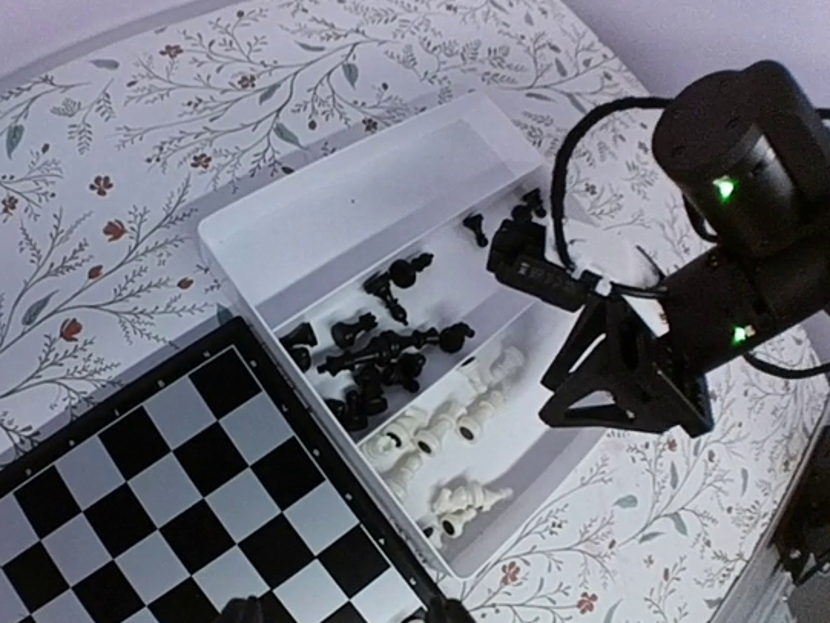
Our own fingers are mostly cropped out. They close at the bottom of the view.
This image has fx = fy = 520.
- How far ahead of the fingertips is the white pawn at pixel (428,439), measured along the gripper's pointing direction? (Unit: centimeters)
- 20.0 centimeters forward.
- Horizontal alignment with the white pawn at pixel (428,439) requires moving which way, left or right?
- Right for the white pawn at pixel (428,439).
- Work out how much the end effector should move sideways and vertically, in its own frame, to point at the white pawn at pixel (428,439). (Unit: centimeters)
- Move the gripper 5.0 centimeters right and 9.3 centimeters down.
